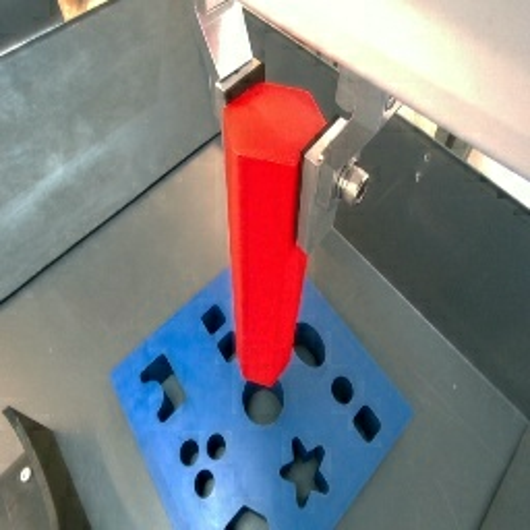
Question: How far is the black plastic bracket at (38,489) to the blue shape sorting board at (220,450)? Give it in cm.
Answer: 19.8 centimetres

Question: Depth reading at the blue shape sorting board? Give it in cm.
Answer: 34.2 centimetres

